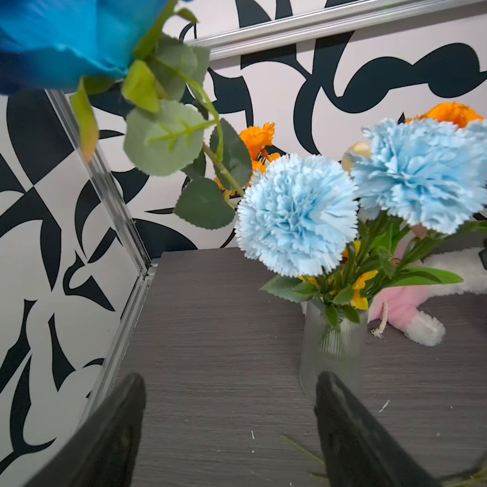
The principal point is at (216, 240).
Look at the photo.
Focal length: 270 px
> Give the coordinates of the leaf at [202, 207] relative to where the fingertips meet when the gripper is closed, in cm, camera axes x right, y down, z forward.
(-1.2, -6.4, 4.8)
> hey, could you tell me where the deep-blue rose is compared to the gripper's fingertips? i'd like x, y, z in cm, with the camera's axes being x right, y down, z forward.
(-5.0, -10.2, -1.7)
> Measured from the camera, what are the coordinates of the pale-blue ruffled fabric carnation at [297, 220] along x right, y down, z forward? Please use cm.
(3.8, -0.7, 14.3)
